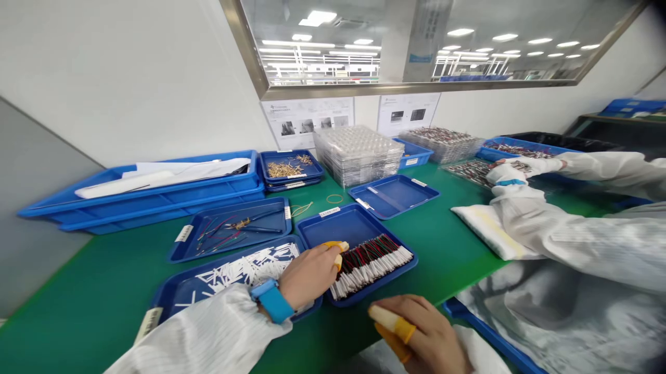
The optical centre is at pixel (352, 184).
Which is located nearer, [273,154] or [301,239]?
[301,239]

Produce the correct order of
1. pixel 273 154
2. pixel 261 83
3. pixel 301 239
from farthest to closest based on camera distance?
pixel 273 154 > pixel 261 83 > pixel 301 239

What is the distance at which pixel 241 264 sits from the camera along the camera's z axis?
0.296 meters

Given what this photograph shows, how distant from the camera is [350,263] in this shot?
0.277m

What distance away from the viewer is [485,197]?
0.468m

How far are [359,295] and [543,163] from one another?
0.641 m

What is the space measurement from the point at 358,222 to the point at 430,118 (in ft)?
2.449

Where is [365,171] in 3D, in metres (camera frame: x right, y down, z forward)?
(0.040, -0.052, 0.491)

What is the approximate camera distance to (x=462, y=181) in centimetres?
53.7

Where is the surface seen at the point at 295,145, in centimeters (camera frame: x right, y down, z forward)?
(-21.3, -19.4, 61.8)

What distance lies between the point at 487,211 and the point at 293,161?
56.8 centimetres

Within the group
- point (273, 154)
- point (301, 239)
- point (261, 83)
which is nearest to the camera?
point (301, 239)

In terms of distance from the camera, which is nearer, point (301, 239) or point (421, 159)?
point (301, 239)

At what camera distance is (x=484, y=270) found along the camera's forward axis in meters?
0.281

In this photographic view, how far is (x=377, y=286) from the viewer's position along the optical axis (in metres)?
0.246

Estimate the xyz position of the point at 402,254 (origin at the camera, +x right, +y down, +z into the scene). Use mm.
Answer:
(90, 164, 289)

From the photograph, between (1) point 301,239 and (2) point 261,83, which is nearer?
(1) point 301,239

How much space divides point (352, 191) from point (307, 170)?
0.174 metres

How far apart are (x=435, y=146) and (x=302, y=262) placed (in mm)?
667

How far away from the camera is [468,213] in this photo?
0.372 metres

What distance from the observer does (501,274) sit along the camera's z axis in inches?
18.47

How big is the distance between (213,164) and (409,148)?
0.731m

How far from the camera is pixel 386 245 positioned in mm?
308
